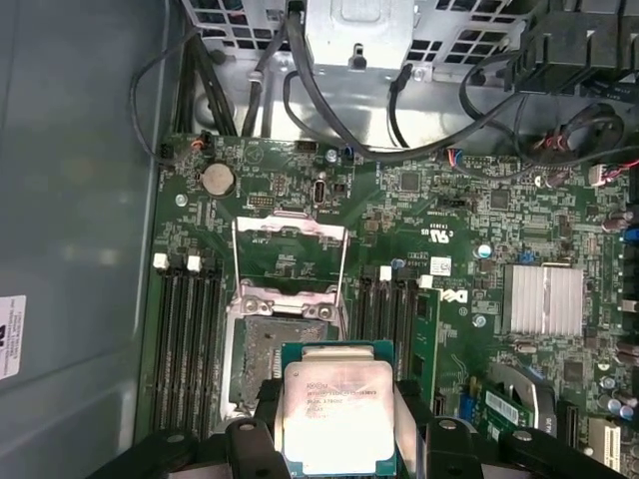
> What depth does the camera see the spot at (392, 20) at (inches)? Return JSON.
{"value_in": 7}
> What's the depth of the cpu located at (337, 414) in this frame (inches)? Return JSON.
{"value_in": 6}
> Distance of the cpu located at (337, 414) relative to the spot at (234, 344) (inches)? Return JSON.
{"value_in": 4}
